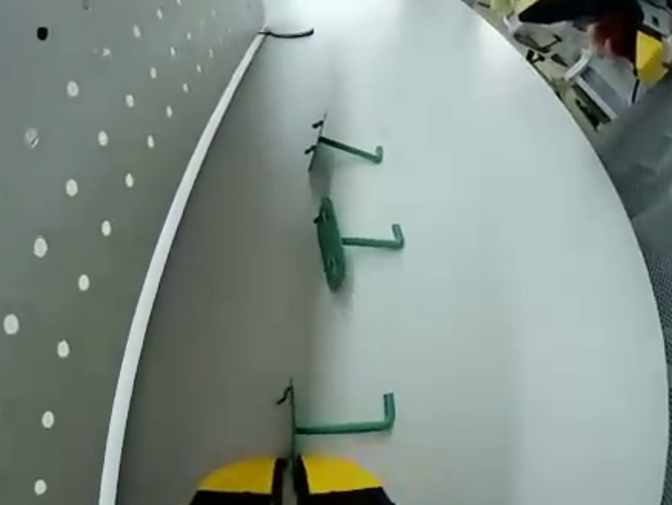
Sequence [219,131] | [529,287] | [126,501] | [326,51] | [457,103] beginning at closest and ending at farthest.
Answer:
[126,501], [529,287], [219,131], [457,103], [326,51]

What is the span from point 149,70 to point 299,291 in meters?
0.131

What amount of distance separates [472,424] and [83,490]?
16.9 centimetres

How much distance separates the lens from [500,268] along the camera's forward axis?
0.531ft

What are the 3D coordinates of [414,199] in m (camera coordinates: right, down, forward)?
(0.045, -0.031, 0.181)

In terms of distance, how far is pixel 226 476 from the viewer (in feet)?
0.245

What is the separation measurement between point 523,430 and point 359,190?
15.2cm

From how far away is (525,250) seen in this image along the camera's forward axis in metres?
0.170

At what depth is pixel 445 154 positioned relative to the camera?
0.206 metres

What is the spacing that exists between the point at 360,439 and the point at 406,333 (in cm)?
5.1

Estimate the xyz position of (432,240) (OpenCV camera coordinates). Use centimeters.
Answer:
(5.1, -0.7, 16.7)

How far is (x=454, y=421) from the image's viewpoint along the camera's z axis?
121mm

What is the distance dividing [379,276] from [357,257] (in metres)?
0.014

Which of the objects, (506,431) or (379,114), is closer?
(506,431)

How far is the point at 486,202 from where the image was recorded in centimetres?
18.6

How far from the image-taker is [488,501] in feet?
0.332

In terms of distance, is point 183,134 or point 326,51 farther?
point 326,51

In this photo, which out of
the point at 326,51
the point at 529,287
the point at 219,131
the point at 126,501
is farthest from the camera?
the point at 326,51

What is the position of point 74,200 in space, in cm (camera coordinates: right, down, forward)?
(-8.7, -2.2, 8.4)

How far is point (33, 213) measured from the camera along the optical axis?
0.213 feet

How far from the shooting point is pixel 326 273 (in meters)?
0.152

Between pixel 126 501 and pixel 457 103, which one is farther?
pixel 457 103
